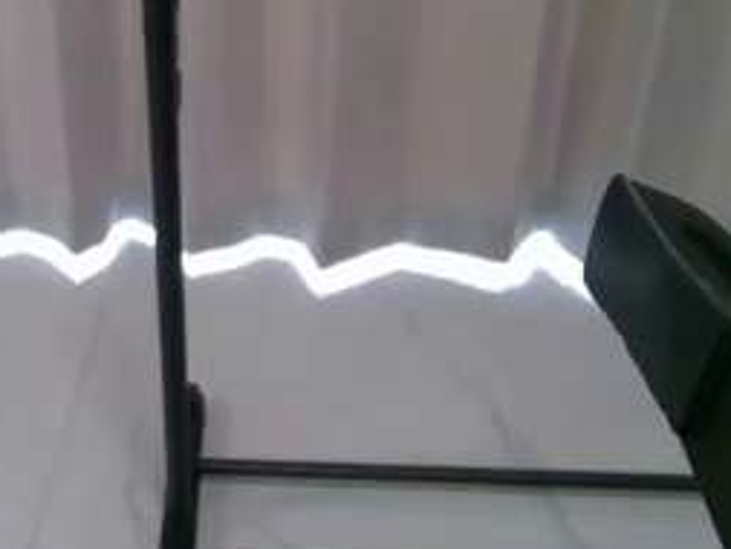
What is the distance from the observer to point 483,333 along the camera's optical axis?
1.308m

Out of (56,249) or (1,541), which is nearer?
(1,541)

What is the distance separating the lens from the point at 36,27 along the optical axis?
118.0 cm

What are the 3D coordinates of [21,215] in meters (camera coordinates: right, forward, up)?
(-0.518, 1.344, 0.087)

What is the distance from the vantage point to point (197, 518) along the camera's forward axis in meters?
0.962

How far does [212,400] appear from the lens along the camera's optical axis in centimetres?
115.1

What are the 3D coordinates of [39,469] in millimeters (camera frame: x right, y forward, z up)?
(-370, 1022, -224)

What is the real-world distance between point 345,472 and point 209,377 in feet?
0.722

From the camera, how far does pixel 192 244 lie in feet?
4.486

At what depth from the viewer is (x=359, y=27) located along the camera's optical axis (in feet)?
4.060

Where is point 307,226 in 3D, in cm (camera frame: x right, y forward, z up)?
(-9.1, 138.7, 6.9)

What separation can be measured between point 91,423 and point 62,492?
108 mm

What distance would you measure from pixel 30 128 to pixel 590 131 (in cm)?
77.5

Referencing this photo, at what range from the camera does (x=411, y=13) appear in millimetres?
1241

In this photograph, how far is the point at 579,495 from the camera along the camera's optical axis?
43.58 inches

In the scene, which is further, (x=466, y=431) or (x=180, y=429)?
(x=466, y=431)

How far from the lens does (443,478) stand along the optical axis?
1092mm

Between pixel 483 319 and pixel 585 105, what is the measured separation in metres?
0.318

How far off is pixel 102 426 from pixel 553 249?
0.705 m

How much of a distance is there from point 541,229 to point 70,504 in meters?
0.789
